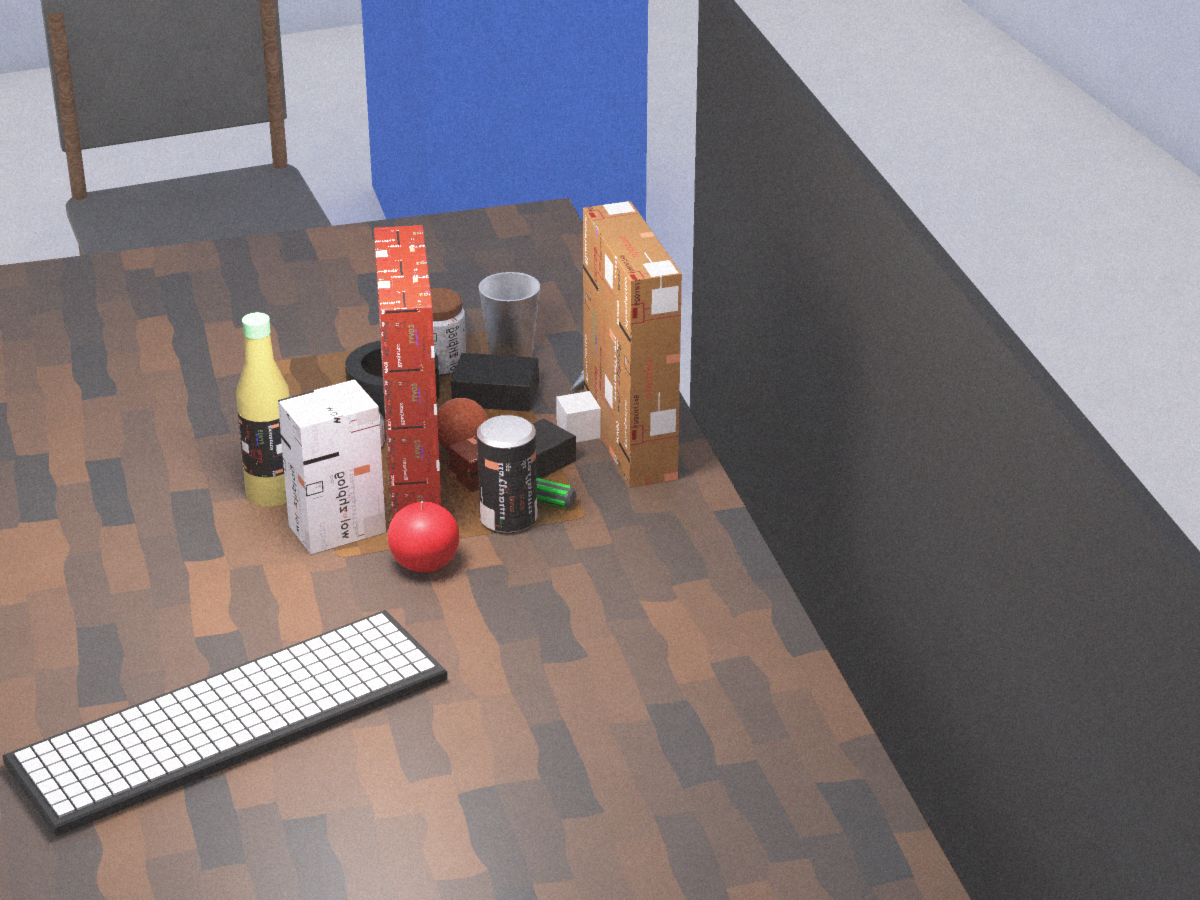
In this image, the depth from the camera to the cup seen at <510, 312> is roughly 9.6 ft.
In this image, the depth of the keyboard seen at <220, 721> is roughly 7.7 ft.
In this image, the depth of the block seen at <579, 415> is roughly 9.2 ft.
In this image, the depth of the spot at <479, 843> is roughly 7.3 ft.
